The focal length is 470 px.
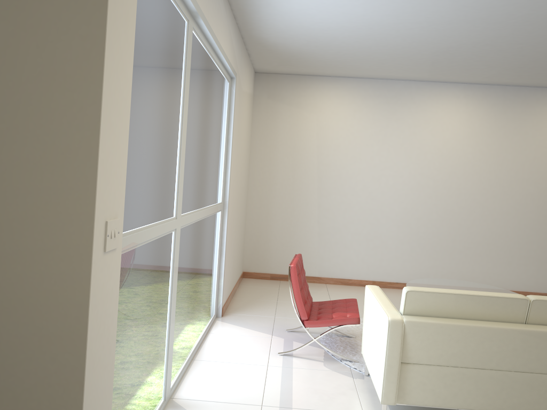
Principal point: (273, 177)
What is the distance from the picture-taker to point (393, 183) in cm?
722

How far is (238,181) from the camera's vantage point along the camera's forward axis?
19.8ft

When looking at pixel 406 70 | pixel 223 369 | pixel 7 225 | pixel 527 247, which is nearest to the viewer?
pixel 7 225

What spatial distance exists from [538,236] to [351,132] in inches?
126

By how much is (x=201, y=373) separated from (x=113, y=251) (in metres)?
2.42

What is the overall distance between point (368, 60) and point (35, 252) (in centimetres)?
542

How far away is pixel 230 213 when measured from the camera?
5.45m

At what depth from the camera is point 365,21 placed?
4.72 m

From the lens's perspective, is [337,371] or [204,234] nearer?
[337,371]

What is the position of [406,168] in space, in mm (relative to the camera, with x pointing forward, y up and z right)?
(7218, 132, 2034)

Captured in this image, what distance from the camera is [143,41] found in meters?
2.32

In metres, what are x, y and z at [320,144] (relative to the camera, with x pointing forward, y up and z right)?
(7.28, 0.50, 0.72)

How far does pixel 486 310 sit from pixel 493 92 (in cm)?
506

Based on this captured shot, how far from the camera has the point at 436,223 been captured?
7191 mm

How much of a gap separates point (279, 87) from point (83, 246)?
6065 mm

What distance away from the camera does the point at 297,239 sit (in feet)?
23.9

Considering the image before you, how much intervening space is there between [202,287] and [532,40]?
4.23 metres

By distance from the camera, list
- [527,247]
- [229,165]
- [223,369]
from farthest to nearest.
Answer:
[527,247] → [229,165] → [223,369]

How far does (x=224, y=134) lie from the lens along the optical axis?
199 inches

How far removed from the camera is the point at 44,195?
4.95ft

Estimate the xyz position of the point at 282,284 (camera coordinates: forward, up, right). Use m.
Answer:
(7.01, -1.60, 0.14)

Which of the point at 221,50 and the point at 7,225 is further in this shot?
the point at 221,50

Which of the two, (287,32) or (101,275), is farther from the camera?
(287,32)
